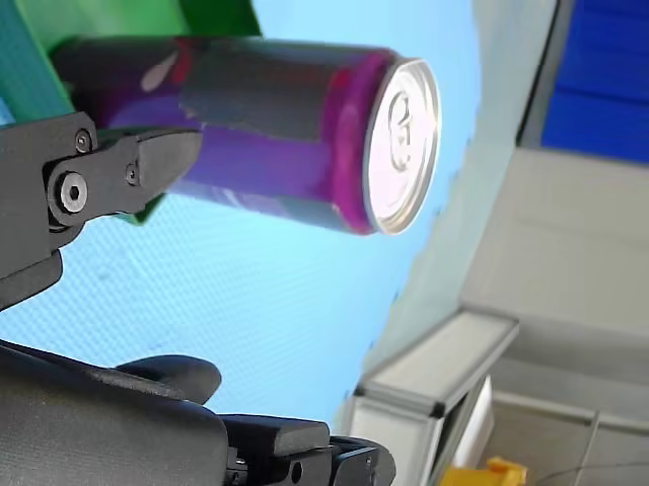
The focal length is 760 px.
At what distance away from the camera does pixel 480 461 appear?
5.323 ft

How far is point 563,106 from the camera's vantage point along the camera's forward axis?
1807mm

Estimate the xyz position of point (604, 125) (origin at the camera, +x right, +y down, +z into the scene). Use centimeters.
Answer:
(78.6, -22.4, 171.6)

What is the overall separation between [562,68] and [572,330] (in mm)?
718

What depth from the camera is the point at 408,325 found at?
1.522 m

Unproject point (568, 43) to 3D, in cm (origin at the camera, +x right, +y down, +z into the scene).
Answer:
(75.3, -47.2, 186.2)

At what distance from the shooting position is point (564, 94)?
71.59 inches

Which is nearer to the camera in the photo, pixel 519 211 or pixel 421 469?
pixel 421 469

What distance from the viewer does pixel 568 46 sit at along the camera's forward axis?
1859 millimetres

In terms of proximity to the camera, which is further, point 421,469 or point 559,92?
point 559,92

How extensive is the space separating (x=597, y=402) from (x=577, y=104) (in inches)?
30.58

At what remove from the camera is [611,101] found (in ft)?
5.667

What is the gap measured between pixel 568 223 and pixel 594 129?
0.842ft

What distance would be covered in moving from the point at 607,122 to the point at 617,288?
1.425 ft

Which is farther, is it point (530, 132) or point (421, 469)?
point (530, 132)

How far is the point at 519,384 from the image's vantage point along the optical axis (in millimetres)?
1731

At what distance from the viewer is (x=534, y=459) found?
1546 millimetres

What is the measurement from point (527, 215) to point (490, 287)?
0.211m

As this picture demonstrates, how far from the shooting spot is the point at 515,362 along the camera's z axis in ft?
5.868

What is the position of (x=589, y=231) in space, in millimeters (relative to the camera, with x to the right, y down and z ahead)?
(718, 48, 1681)

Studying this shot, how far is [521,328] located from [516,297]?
0.262ft
